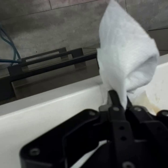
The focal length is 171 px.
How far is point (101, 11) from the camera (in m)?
1.03
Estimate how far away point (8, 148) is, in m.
0.17
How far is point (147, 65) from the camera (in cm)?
15.6
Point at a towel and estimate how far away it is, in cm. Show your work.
Location: (123, 46)
Edge pixels: (97, 52), (158, 58)
Apparent span = sqrt((158 - 97)^2 + (58 - 52)^2) = 61 px
Physical span ≈ 5.5 cm
Distance = focal length * physical span / apparent span = 171 * 5.5 / 61 = 15.4 cm
